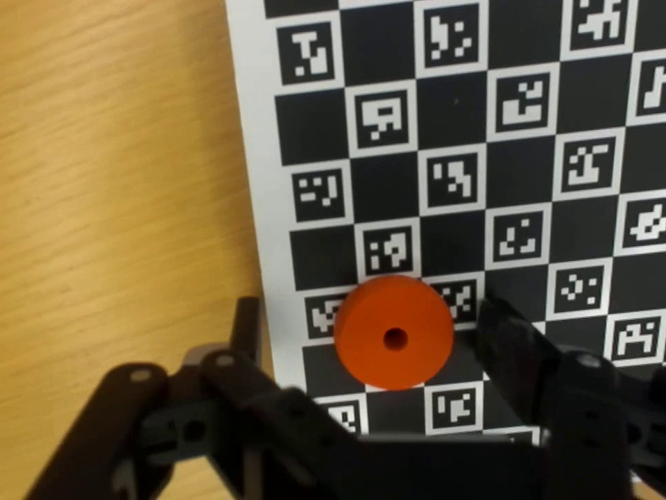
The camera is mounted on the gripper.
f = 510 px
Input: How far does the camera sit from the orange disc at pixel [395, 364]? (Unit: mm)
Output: It's roughly 159 mm from the lens.
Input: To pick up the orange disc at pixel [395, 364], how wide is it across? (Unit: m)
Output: That'd be about 0.036 m.
